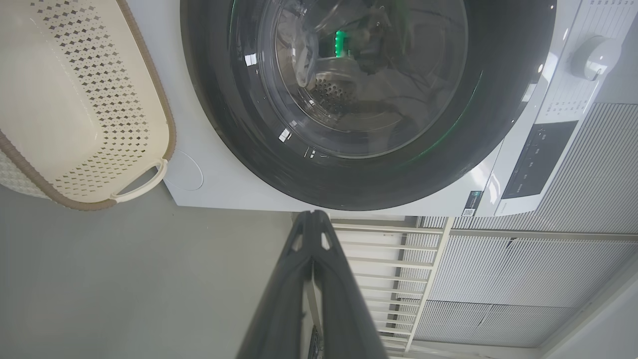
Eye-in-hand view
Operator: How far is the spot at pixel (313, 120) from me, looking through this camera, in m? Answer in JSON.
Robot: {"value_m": 0.433}
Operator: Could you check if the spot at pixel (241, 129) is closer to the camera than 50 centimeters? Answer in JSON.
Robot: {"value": true}
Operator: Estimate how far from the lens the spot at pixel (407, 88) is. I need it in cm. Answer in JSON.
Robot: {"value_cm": 38.1}
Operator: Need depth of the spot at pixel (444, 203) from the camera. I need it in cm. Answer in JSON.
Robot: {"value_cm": 45.6}
